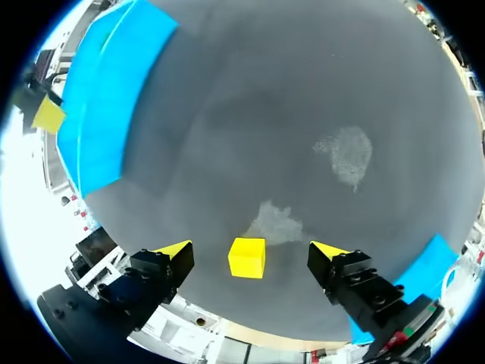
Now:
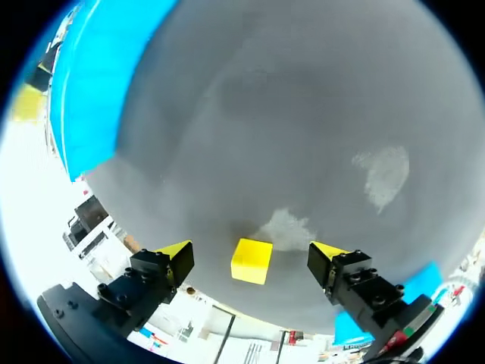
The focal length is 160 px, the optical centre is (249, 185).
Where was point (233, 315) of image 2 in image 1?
[248, 345]
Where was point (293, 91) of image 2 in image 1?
[257, 105]
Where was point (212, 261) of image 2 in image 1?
[213, 269]
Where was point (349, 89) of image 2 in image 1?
[300, 94]
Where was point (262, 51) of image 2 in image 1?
[232, 79]
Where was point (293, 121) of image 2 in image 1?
[261, 127]
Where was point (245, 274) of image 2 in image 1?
[243, 268]
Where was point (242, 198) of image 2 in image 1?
[231, 197]
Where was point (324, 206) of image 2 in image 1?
[301, 193]
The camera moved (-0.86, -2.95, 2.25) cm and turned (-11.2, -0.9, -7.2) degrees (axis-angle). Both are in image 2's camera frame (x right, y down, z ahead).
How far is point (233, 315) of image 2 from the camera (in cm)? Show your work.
Match in image 1: (248, 345)
Lens distortion: too large to triangulate
Depth by eye ~ 230.3 cm
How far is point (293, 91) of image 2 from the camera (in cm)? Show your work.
Match in image 1: (257, 105)
Lens distortion: too large to triangulate
Depth by eye ~ 8.1 cm
